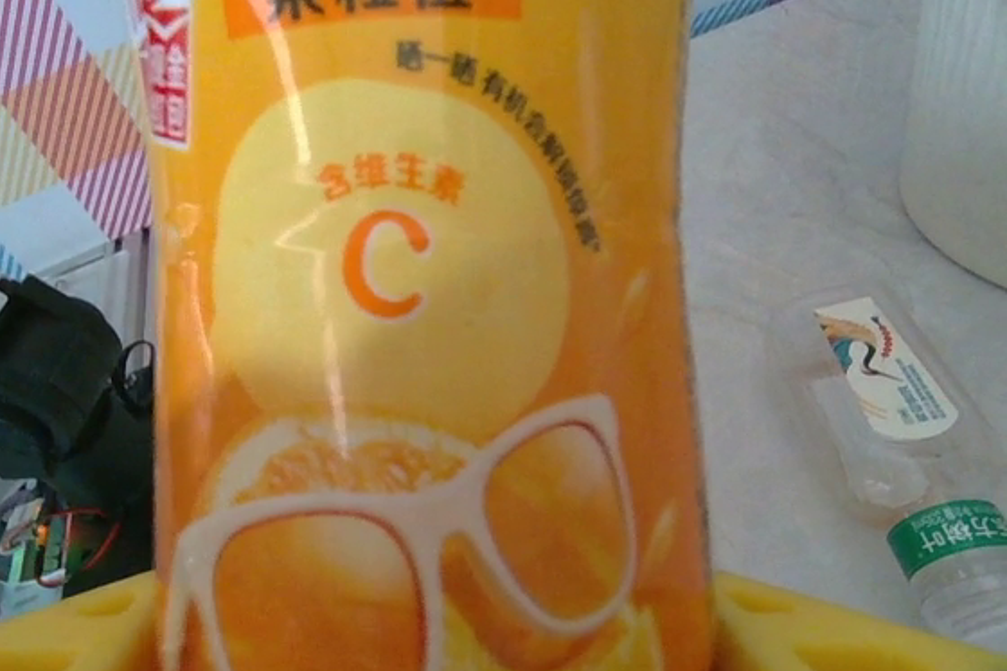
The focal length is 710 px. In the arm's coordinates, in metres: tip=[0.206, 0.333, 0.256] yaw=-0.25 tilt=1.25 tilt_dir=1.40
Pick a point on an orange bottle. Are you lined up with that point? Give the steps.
Orange bottle: at (434, 536)
Where the gripper would land if lowered vertically: (434, 607)
Error right in the image ≈ 0.009 m
Error up in the image ≈ -0.011 m, ignoring height (the point only appears above the landing spot because of the viewpoint)
Image right, in the arm's axes = (cos(yaw), sin(yaw)) = (cos(-0.25), sin(-0.25)) = (0.969, -0.247)
Image up, in the arm's axes = (-sin(yaw), cos(yaw)) = (0.247, 0.969)
Move = error right * image right + error up * image up = 0.009 * (0.969, -0.247) + (-0.011) * (0.247, 0.969) = (0.006, -0.013) m
New position = tip + move = (0.206, 0.333) + (0.006, -0.013) = (0.212, 0.320) m
Distance to move = sqrt(0.006^2 + (-0.013)^2) = 0.014 m
Lined up (within 0.02 m)? 0.014 < 0.02, so yes
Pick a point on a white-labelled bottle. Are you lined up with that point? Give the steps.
White-labelled bottle: at (917, 463)
Where the gripper would land if lowered vertically: (434, 607)
Error right in the image ≈ 0.150 m
Error up in the image ≈ 0.118 m
Image right, in the arm's axes = (cos(yaw), sin(yaw)) = (cos(-0.25), sin(-0.25)) = (0.969, -0.247)
Image up, in the arm's axes = (-sin(yaw), cos(yaw)) = (0.247, 0.969)
Move = error right * image right + error up * image up = 0.150 * (0.969, -0.247) + 0.118 * (0.247, 0.969) = (0.174, 0.077) m
New position = tip + move = (0.206, 0.333) + (0.174, 0.077) = (0.380, 0.410) m
Distance to move = sqrt(0.174^2 + 0.077^2) = 0.190 m
Lined up (within 0.02 m)? 0.190 >= 0.02, so no
